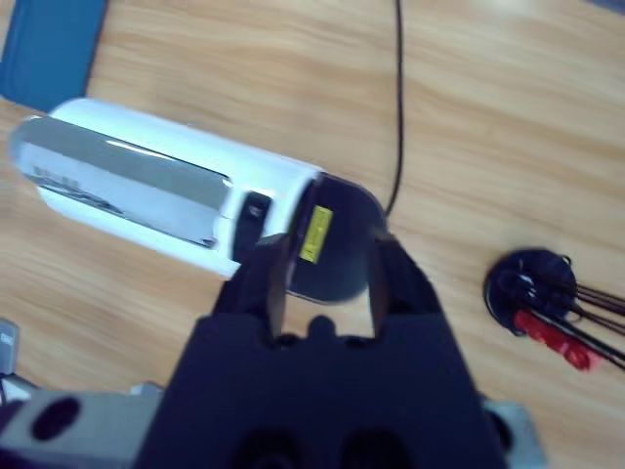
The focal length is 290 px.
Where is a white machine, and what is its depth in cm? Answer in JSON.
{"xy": [196, 195], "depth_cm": 18.8}
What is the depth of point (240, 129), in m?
0.402
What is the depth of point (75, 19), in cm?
41.3
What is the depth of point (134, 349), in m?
0.460
